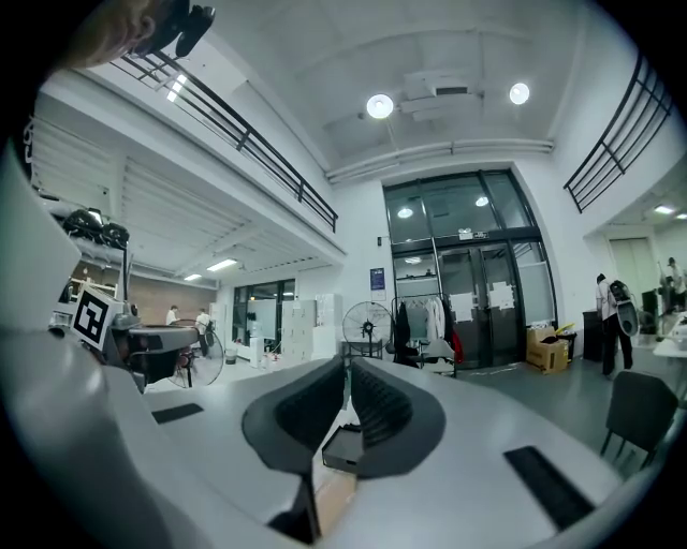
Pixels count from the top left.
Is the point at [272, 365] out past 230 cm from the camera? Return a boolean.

True

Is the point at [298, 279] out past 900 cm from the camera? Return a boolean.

False

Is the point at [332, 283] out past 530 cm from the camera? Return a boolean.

False

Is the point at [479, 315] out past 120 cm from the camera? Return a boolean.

True

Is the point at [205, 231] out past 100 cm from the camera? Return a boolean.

True

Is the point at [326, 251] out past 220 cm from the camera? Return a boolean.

True

